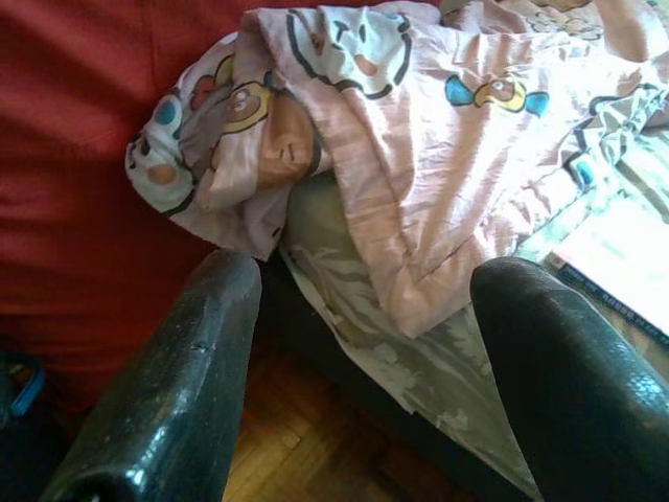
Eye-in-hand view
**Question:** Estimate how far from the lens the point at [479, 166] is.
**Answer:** 45.0 cm

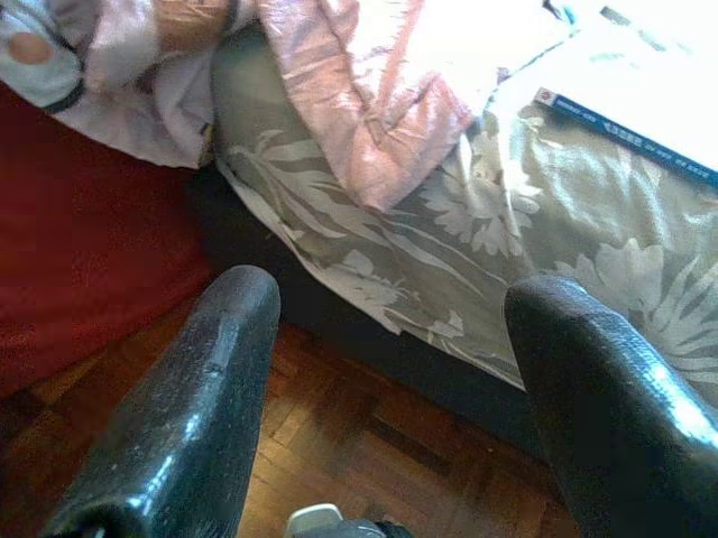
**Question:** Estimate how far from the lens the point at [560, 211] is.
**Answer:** 34.0 cm

